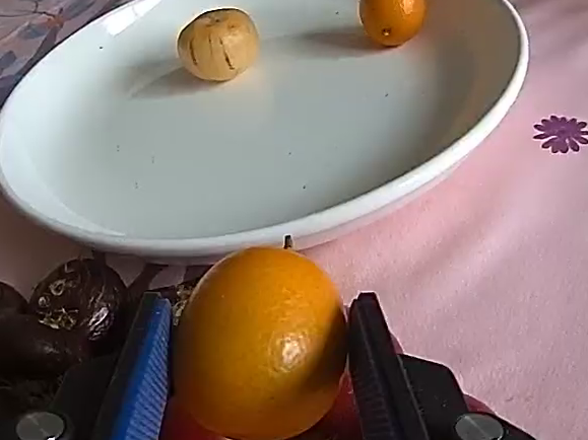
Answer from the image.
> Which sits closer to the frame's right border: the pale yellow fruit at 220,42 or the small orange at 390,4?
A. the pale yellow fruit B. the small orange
B
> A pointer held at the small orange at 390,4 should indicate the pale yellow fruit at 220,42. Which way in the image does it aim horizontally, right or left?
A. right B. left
B
